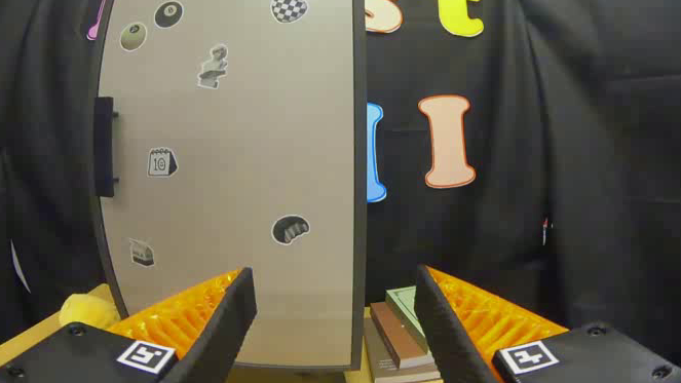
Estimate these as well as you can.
closer to camera: pixel 604,118 or pixel 172,229?
Answer: pixel 172,229
What distance is pixel 432,158 from the camera at?
Answer: approximately 98.6 centimeters
From the camera, how far is pixel 98,276?
Answer: approximately 79.4 centimeters
Is it pixel 113,205 or pixel 384,271 that's closer to the camera?
Answer: pixel 113,205
Report the point-to-point distance between pixel 98,276 and pixel 384,271.
Answer: approximately 93.5 centimeters
